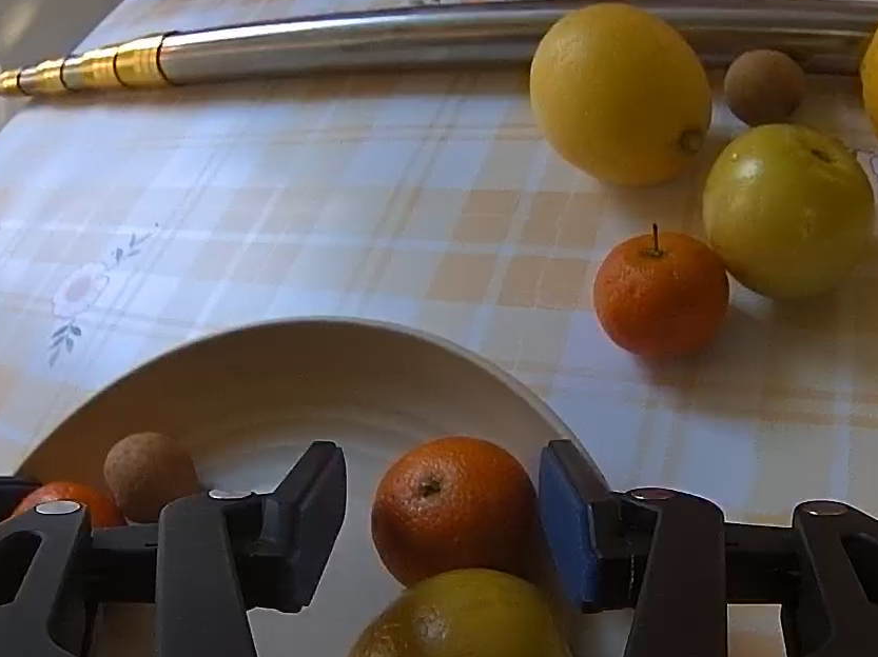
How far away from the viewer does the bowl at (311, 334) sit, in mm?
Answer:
218
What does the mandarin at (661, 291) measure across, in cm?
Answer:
3.6
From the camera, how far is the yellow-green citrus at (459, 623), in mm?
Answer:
119
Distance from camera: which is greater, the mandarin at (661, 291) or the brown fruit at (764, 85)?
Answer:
brown fruit
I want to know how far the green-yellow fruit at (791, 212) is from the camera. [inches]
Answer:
7.2
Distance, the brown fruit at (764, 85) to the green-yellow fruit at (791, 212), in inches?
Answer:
3.2
